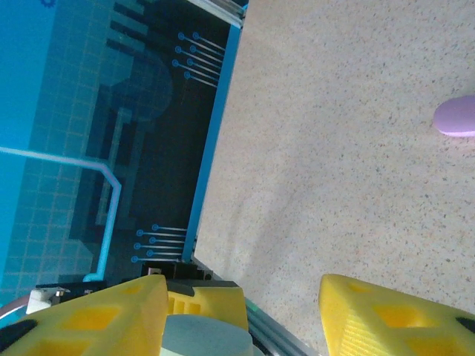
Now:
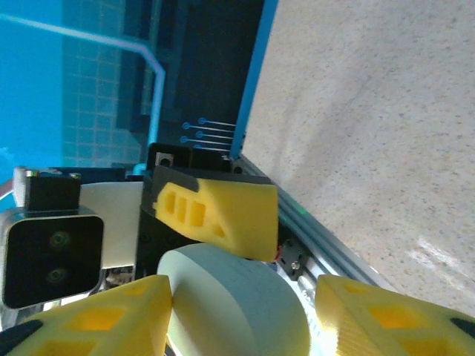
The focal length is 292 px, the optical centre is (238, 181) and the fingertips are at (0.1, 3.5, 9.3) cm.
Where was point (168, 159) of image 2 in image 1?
[157, 272]
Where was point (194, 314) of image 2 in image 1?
out of view
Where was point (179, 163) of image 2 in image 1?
[168, 275]
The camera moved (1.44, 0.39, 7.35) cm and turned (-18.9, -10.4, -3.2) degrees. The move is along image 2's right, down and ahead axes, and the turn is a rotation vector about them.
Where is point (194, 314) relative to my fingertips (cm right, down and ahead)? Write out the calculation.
Same point in image 1: out of view, so can't triangulate
Depth by eye ~ 8.4 cm
Right of the camera = (x - centre x) * depth / focal length = (194 - 238) * 8.4 / 292 = -1.3 cm
Down from the camera = (y - centre y) * depth / focal length = (314 - 181) * 8.4 / 292 = 3.8 cm
Offset = (right, down, depth) - fingertips = (-1.3, 3.8, 8.4) - (0.1, 3.5, 9.3) = (-1.4, 0.3, -0.9) cm
If I closed now, would that point be between the fingertips? yes
